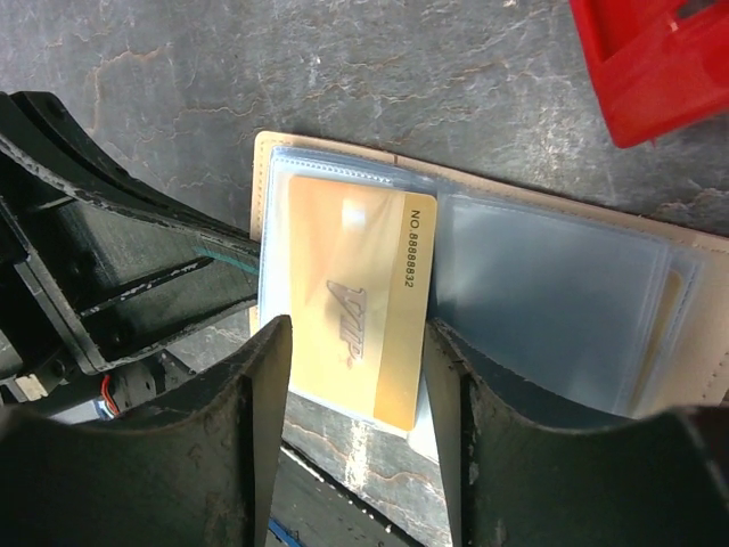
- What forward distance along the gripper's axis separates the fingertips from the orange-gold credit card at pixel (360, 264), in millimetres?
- 17 millimetres
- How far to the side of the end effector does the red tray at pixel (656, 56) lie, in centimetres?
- right by 4.3 centimetres
